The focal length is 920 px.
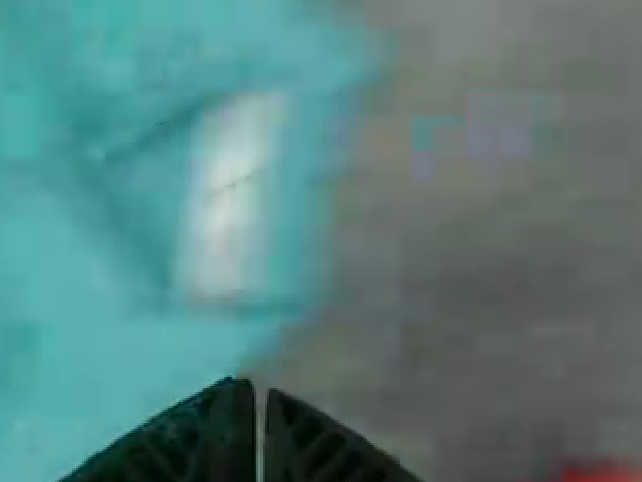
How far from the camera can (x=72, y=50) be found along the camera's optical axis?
203 mm

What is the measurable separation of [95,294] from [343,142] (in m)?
0.07

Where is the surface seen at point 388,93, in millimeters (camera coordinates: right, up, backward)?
(16, 36, -226)

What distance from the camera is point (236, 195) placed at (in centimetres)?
21.8

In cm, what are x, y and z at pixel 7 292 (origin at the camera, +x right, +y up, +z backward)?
(-7.0, -1.1, -20.6)

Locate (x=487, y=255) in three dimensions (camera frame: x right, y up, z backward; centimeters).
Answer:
(4.3, -0.4, -23.9)

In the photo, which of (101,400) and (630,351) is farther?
(630,351)

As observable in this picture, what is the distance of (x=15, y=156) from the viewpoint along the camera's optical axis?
203 millimetres

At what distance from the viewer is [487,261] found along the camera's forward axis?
23.9 centimetres

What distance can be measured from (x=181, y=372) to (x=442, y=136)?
3.40 inches

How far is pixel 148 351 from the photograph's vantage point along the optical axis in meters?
0.22

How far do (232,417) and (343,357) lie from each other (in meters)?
0.11

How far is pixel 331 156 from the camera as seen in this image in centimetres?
22.4

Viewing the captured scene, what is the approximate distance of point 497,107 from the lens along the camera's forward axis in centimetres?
23.5

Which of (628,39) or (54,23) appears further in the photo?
(628,39)

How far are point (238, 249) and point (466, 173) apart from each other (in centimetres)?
6.1

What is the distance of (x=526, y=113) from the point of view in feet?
0.78

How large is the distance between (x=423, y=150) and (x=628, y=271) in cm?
6.9

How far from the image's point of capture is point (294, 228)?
223 mm

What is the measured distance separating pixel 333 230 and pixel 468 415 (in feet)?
0.21

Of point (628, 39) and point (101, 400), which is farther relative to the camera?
point (628, 39)
